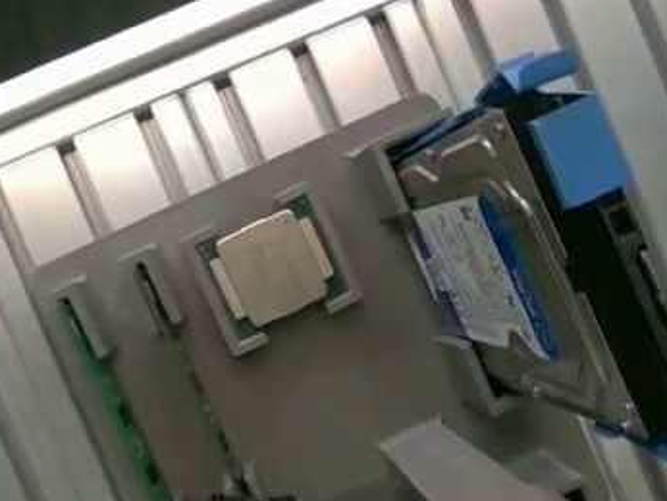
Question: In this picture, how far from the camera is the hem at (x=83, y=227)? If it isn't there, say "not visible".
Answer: not visible

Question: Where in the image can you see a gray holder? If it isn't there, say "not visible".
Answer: (x=361, y=388)

